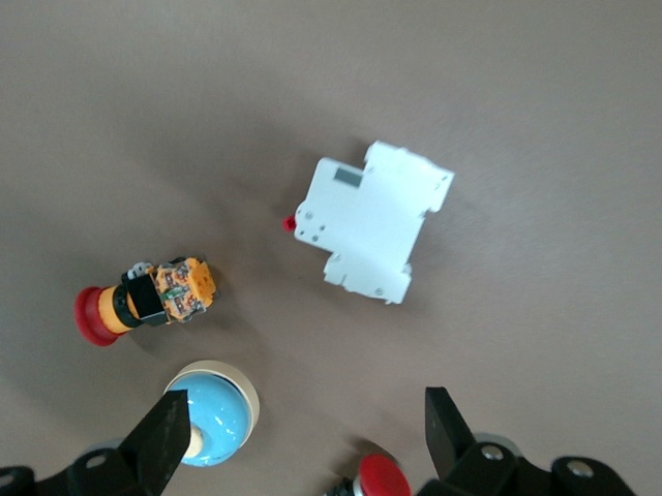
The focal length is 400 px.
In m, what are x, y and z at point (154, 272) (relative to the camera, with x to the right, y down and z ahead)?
(-0.106, 0.013, 0.237)

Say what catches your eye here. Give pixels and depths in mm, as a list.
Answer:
- red push button [383, 477]: 244 mm

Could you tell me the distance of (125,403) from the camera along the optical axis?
0.928ft

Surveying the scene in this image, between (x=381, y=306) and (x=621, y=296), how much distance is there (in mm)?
140

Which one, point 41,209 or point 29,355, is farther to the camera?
point 29,355

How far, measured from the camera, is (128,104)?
24.3 centimetres

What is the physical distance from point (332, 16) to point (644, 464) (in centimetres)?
33.0

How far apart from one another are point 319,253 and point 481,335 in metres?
0.11

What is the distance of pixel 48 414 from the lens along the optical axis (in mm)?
292

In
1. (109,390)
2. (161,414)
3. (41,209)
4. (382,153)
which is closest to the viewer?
(161,414)

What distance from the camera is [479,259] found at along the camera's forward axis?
23.7 cm

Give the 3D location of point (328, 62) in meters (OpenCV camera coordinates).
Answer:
(-0.003, -0.106, 0.226)

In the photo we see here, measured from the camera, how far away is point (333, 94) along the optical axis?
22.9 cm

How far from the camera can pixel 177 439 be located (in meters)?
0.14

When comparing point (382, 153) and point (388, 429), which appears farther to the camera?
point (388, 429)

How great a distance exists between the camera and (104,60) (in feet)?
0.79

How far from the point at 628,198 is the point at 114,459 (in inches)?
10.47

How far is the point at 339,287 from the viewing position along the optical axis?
0.25m
